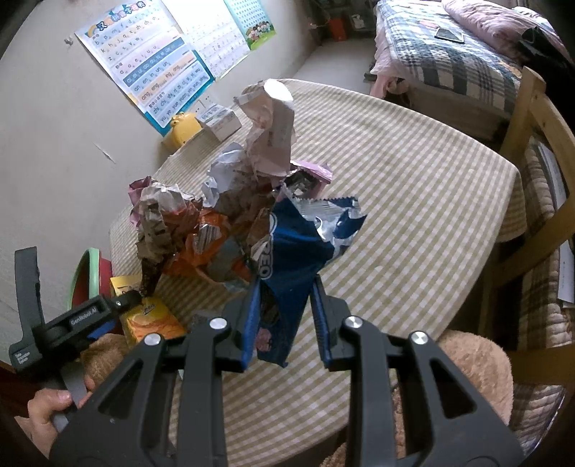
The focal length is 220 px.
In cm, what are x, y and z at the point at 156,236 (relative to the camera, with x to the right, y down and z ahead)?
(-11.6, 0.9, 17.4)

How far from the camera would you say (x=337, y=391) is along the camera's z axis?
13.6cm

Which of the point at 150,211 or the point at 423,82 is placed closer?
the point at 150,211

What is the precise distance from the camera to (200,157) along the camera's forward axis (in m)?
0.367

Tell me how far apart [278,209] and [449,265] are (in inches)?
6.08

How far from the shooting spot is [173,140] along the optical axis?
0.670 m

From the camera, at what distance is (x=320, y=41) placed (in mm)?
1614

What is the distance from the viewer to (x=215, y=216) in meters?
0.191

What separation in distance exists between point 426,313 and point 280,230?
5.42 inches

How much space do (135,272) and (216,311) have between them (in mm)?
189

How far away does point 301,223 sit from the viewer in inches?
4.26

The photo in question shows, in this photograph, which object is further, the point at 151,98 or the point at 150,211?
the point at 151,98

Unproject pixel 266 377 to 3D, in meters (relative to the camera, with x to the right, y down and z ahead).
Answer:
(-0.018, 0.133, 0.162)

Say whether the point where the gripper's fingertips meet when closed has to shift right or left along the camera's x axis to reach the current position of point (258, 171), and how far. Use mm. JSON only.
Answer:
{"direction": "left", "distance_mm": 21}

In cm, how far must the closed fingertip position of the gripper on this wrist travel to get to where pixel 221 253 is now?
8.2

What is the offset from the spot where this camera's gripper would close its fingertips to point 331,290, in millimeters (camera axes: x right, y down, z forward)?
(38, 19, 53)

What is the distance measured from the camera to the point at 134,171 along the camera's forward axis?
60.3 centimetres

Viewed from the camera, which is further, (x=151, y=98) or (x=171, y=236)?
(x=151, y=98)

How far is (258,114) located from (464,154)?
0.235 m

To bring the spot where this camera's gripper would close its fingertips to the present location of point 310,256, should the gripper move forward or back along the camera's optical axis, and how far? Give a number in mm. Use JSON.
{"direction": "back", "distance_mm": 23}

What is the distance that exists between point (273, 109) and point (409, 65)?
31.0cm

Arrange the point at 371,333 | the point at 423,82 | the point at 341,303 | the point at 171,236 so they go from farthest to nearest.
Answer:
the point at 423,82 > the point at 171,236 > the point at 341,303 > the point at 371,333

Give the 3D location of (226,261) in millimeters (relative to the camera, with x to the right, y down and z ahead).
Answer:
(-52, 31, 187)

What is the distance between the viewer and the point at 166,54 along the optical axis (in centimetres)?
56.2

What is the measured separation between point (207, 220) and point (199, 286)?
3.67 inches

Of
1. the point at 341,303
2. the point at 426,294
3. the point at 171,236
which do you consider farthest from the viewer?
the point at 171,236

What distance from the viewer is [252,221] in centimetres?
19.6
